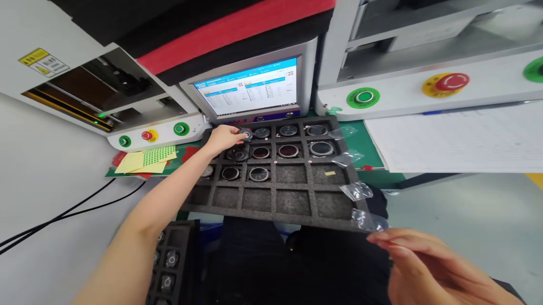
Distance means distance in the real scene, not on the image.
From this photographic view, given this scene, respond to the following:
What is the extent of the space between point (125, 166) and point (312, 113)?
0.661 m

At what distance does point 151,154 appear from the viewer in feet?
1.478

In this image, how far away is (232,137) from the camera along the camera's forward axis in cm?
31.4

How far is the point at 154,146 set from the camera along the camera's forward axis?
45.8 cm

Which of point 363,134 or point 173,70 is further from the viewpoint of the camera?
point 363,134

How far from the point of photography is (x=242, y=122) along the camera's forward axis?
0.452 meters

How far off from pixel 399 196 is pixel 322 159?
862 millimetres

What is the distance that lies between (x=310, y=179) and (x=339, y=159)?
78mm

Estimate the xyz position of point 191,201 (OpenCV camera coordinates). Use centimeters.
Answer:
(-18.9, 15.7, 33.1)

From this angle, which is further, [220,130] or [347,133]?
[347,133]

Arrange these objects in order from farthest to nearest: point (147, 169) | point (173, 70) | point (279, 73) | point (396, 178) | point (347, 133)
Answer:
point (396, 178) → point (147, 169) → point (347, 133) → point (279, 73) → point (173, 70)

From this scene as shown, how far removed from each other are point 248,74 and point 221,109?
140 millimetres

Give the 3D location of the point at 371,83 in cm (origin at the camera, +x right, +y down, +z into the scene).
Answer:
(20.5, -19.7, 39.1)

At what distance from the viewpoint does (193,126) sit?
433 mm

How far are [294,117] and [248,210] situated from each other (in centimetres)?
32.9

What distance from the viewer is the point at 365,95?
38.5cm

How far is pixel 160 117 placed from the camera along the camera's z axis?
1.554 feet

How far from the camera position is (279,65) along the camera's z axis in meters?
0.297

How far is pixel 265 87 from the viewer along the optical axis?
346 millimetres

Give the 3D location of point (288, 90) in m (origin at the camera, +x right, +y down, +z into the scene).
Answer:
(0.035, -0.186, 0.360)

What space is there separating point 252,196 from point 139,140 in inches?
18.72

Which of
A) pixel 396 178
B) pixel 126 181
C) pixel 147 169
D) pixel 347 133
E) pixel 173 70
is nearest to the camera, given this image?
pixel 173 70

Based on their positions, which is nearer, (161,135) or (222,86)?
(222,86)
